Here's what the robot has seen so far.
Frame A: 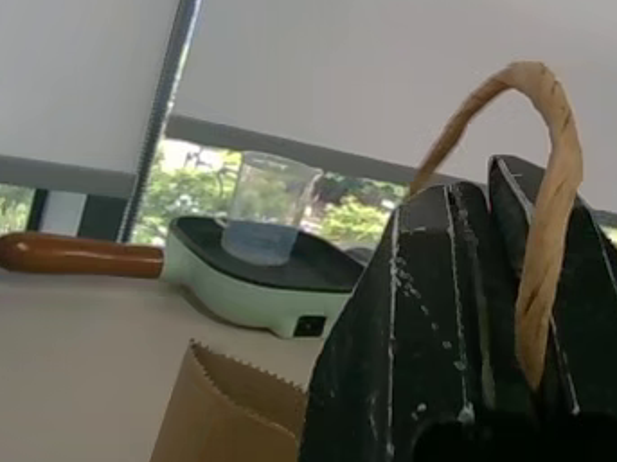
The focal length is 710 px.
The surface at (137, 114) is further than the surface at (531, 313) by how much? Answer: 0.734 metres
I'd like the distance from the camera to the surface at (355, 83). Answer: 0.877 metres
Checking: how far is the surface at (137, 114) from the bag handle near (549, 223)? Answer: 0.770 metres
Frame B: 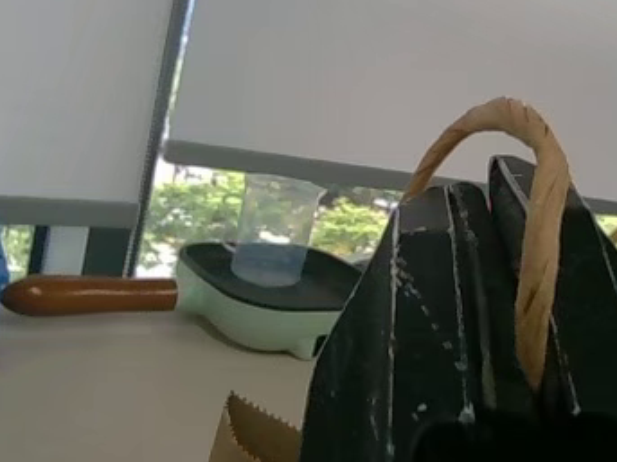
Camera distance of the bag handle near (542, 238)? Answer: 0.065 metres
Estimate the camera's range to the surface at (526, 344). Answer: 0.061 metres
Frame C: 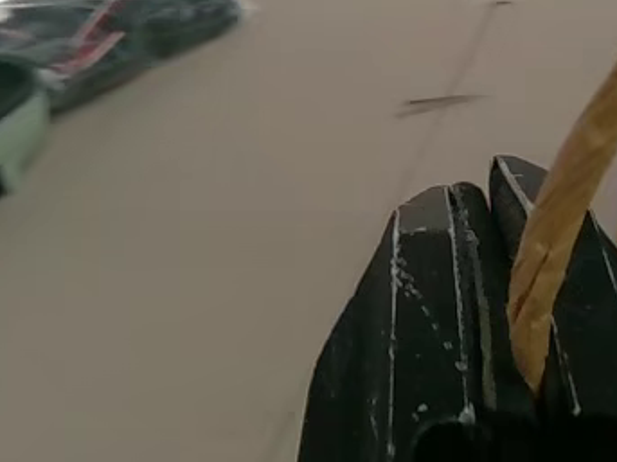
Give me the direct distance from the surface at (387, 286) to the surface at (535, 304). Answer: 0.014 metres
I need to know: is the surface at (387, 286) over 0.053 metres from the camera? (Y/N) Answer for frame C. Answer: Y
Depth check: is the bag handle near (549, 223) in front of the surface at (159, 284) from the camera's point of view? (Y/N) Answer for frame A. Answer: Y
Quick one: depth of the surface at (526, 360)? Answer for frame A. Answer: 0.060 metres
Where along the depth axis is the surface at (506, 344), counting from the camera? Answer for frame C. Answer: 0.061 metres
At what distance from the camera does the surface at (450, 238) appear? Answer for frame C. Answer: 0.072 metres
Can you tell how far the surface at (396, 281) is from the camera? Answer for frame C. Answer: 0.067 metres
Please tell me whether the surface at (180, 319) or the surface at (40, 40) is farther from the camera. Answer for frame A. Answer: the surface at (40, 40)
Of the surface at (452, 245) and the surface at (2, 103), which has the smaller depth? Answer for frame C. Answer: the surface at (452, 245)
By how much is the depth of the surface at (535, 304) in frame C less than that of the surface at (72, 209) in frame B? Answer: 0.732 metres
